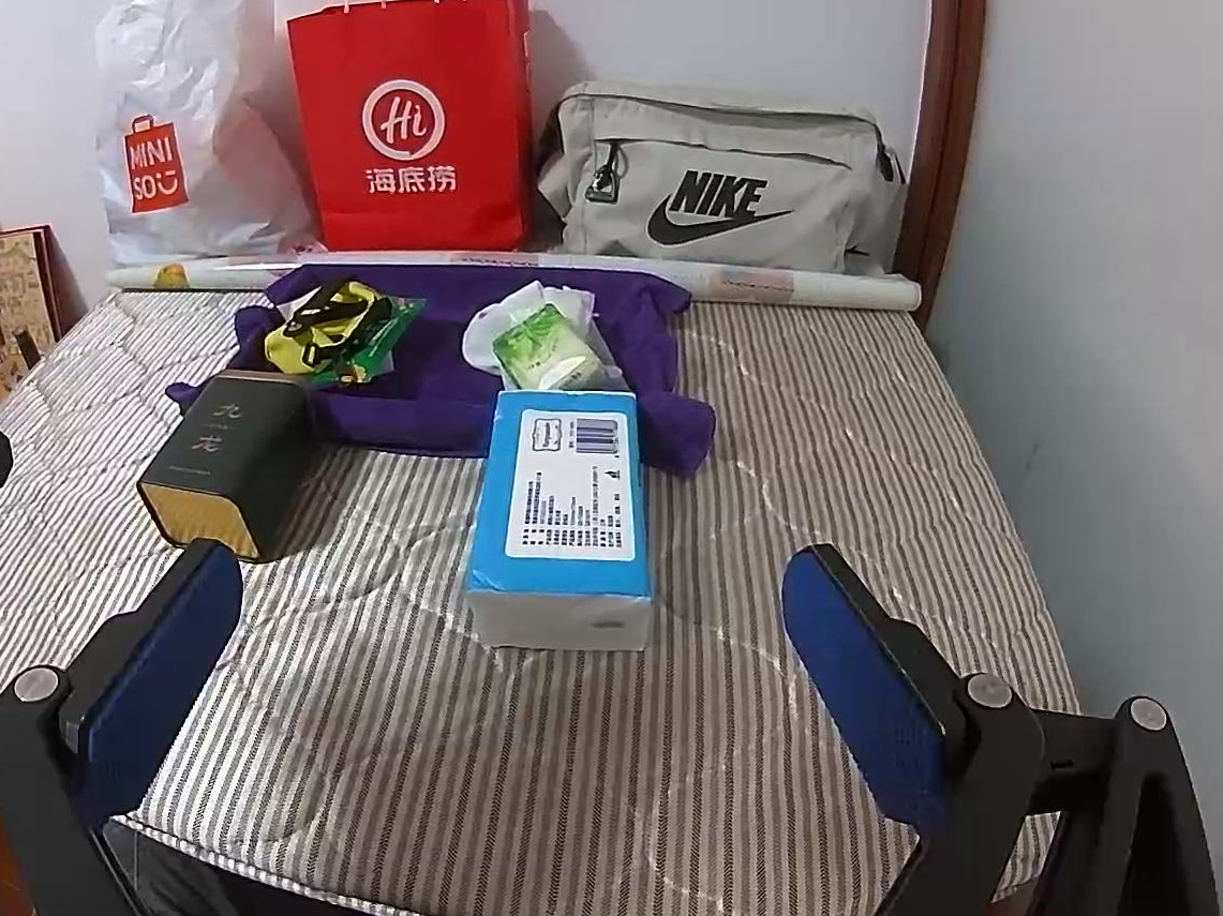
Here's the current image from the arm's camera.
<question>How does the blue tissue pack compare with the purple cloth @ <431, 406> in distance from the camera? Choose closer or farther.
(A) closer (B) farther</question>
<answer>(A) closer</answer>
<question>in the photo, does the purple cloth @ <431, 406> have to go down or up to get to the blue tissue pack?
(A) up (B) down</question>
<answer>(B) down</answer>
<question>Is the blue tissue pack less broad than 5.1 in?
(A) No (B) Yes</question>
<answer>(B) Yes</answer>
